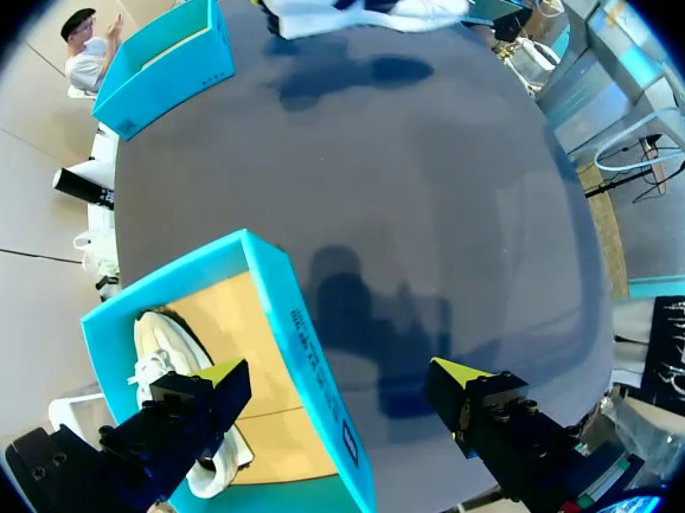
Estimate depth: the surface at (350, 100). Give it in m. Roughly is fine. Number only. 0.37
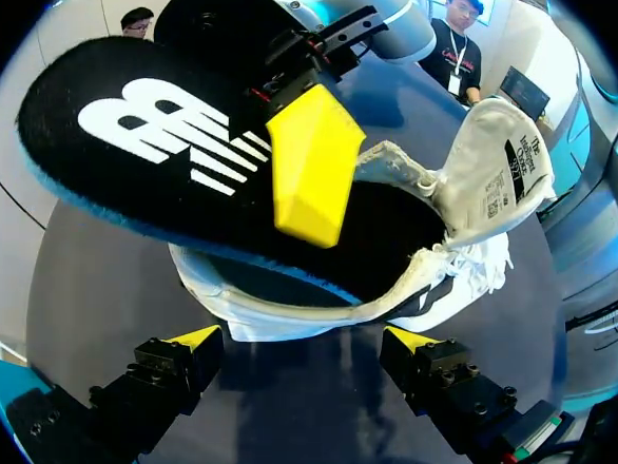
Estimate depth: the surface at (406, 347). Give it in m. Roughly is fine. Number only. 0.08
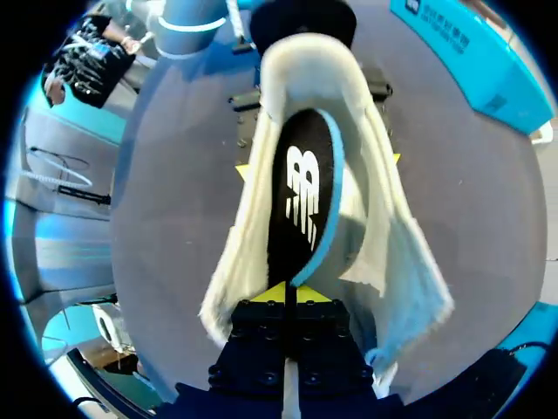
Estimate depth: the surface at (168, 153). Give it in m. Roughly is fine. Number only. 0.20
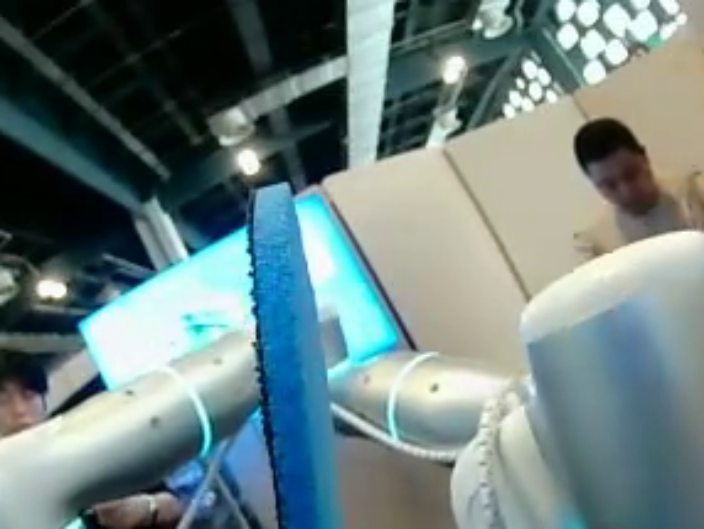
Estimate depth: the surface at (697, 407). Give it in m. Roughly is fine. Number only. 0.13
